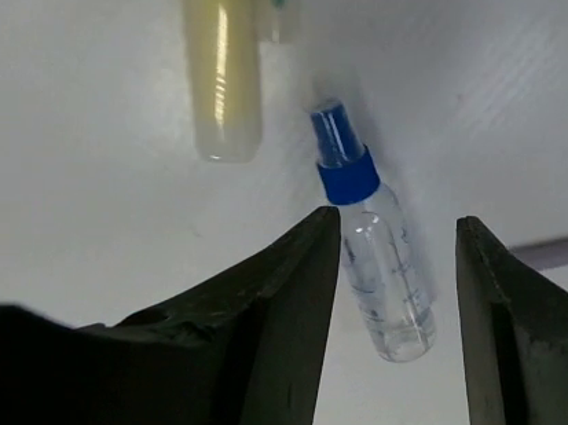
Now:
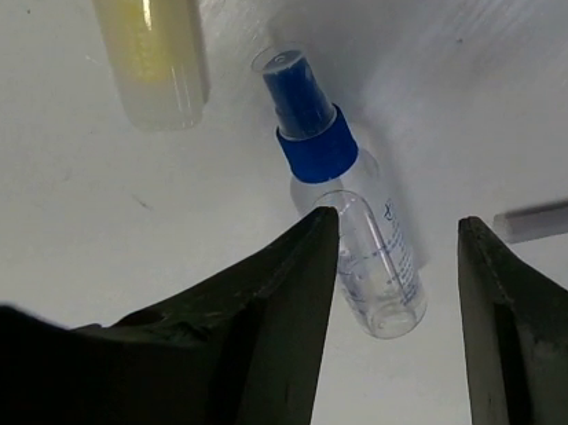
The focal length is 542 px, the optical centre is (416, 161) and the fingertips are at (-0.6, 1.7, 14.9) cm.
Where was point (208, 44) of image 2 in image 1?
[265, 98]
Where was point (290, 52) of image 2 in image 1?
[331, 99]
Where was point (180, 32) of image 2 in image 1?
[247, 85]
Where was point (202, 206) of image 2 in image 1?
[246, 235]
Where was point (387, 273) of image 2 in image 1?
[402, 292]
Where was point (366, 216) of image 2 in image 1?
[384, 236]
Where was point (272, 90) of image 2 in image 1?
[316, 126]
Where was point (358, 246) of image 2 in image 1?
[378, 265]
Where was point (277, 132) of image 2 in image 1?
[316, 163]
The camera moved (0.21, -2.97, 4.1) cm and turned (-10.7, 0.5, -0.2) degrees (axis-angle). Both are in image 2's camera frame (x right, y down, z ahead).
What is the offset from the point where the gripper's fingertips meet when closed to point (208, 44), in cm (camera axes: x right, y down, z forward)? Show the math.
In image 1: (265, 98)
Lens distortion: small
With the camera's turn undone = (265, 98) rotated by (10.7, -0.5, 0.2) degrees = (254, -9)
Disparity in y = -9 − 44 = -53 px
Pixels from centre = -9 − 161 = -170 px
Depth = (focal length × move down − pixels from centre × move ahead) ÷ disparity = (542 × (-2.97) − (-170) × 4.1) ÷ (-53) = (-1609.74 − (-697)) ÷ (-53) = -912.74 ÷ (-53) = 17.2 cm
Right of the camera = (x − centre x) × depth ÷ focal length = (208 − 416) × 17.2 ÷ 542 = -6.6 cm
Down from the camera = (y − centre y) × depth ÷ focal length = (44 − 161) × 17.2 ÷ 542 = -3.7 cm
From the fingertips = (right, down, depth) − fingertips = (-6.6, -3.7, 17.2) − (-0.6, 1.7, 14.9) = (-6.0, -5.4, 2.3) cm
Would closing now pinch that exact spot? no
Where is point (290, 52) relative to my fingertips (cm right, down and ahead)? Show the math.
In image 1: (331, 99)
Lens distortion: small
With the camera's turn undone = (331, 99) rotated by (10.7, -0.5, 0.2) degrees = (323, -8)
Disparity in y = -8 − 52 = -60 px
Pixels from centre = -8 − 161 = -169 px
Depth = (focal length × move down − pixels from centre × move ahead) ÷ disparity = (542 × (-2.97) − (-169) × 4.1) ÷ (-60) = (-1609.74 − (-692.9)) ÷ (-60) = -916.84 ÷ (-60) = 15.3 cm
Right of the camera = (x − centre x) × depth ÷ focal length = (290 − 416) × 15.3 ÷ 542 = -3.6 cm
Down from the camera = (y − centre y) × depth ÷ focal length = (52 − 161) × 15.3 ÷ 542 = -3.1 cm
From the fingertips = (right, down, depth) − fingertips = (-3.6, -3.1, 15.3) − (-0.6, 1.7, 14.9) = (-3.0, -4.8, 0.4) cm
Would closing now pinch that exact spot? no
